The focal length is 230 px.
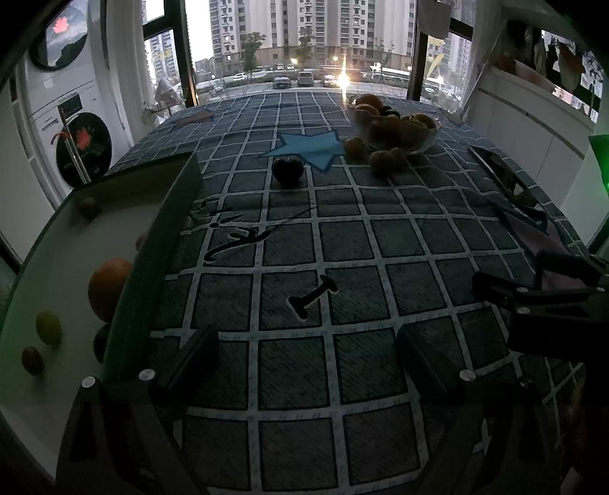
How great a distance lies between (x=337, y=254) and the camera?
153 mm

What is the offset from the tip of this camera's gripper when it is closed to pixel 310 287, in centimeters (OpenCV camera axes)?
(0.2, -1.9, 0.6)

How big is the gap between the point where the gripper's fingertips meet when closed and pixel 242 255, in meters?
0.06

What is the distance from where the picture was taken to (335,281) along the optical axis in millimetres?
139

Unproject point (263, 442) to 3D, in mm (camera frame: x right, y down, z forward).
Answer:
(-20, 83, 82)

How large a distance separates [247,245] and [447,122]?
530 mm

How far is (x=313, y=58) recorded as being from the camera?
1775 millimetres

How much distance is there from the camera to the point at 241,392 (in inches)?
3.86

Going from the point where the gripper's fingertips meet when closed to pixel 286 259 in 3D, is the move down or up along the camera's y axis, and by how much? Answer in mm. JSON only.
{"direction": "up", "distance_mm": 35}

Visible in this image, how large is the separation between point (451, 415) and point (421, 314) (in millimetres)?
79

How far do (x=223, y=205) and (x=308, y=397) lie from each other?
159 millimetres

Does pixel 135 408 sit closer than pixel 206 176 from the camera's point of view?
Yes

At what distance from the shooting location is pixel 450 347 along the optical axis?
109 mm

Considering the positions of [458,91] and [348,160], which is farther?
[458,91]

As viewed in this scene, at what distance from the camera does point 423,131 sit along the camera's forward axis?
213 millimetres

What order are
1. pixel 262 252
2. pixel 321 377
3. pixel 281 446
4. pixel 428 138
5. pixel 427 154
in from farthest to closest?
pixel 427 154 > pixel 428 138 > pixel 262 252 > pixel 321 377 > pixel 281 446

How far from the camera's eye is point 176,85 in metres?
1.09

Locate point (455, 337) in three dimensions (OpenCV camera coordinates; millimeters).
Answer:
(86, 45, 112)

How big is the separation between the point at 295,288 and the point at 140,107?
6.014 feet

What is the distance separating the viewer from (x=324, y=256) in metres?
0.15

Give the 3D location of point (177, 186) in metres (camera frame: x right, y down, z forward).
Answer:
(-0.101, -0.057, 0.156)

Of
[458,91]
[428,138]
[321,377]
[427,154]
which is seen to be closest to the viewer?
[321,377]

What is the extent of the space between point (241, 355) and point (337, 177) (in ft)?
0.57

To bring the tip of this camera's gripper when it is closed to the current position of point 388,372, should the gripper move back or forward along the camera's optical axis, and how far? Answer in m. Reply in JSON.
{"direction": "back", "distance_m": 0.027}

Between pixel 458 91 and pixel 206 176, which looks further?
pixel 458 91

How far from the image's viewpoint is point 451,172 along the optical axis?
0.23 m

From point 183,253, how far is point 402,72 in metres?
2.19
